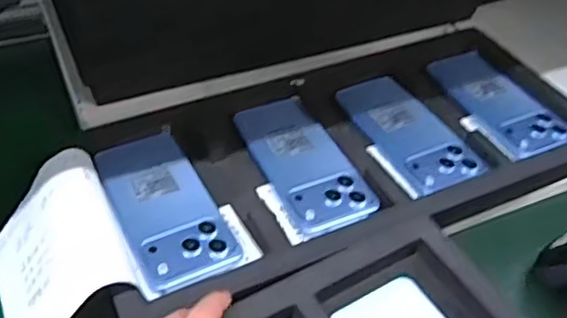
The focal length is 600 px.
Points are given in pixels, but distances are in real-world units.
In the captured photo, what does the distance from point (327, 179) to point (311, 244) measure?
6.5 centimetres

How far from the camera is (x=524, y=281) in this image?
0.513 metres

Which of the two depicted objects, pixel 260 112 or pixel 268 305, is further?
pixel 260 112

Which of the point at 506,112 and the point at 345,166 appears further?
the point at 506,112

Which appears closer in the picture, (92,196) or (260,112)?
(92,196)

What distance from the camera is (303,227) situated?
49.3cm

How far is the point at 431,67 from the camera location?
2.096 ft

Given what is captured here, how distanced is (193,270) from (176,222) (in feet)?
0.141

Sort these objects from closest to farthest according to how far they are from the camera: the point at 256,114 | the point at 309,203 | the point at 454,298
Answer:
1. the point at 454,298
2. the point at 309,203
3. the point at 256,114

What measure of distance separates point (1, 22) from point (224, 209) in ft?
1.438

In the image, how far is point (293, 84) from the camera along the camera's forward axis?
0.599 metres

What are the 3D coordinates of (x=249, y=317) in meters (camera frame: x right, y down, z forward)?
(-0.022, 0.102, 0.387)

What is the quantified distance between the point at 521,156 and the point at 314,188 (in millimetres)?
204

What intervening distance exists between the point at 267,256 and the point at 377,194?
11.1 cm

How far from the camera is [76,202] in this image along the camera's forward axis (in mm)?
458

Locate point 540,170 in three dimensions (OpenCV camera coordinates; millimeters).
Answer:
(234, 11, 551)

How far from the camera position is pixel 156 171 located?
51.2cm

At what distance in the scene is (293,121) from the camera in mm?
571

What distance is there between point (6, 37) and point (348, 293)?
549mm

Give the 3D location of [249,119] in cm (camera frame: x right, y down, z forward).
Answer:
(-3.2, -3.8, 56.9)

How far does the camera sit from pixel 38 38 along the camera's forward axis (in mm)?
746

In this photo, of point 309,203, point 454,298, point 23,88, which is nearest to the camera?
point 454,298

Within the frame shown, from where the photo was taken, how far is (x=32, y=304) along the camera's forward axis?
428 mm
